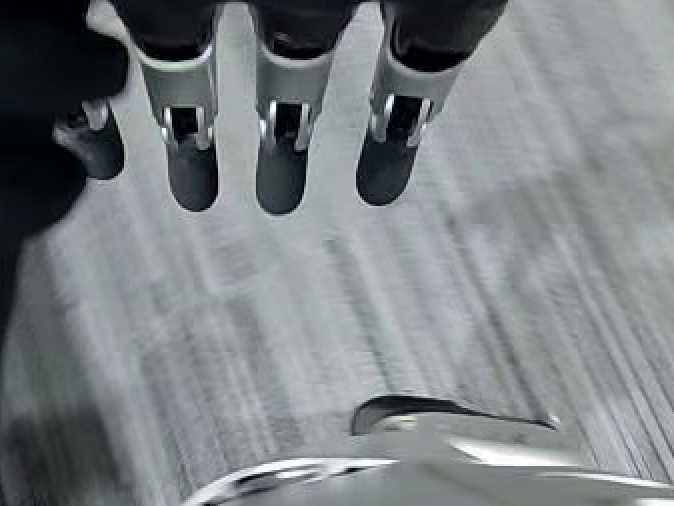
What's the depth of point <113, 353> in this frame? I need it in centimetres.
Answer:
59.1cm
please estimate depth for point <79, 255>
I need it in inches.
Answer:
24.1in
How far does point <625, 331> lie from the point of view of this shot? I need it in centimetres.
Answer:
55.4cm
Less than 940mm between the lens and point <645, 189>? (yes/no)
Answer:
yes
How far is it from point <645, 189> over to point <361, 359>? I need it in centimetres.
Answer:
27.9cm
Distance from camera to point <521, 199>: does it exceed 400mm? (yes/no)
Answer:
yes
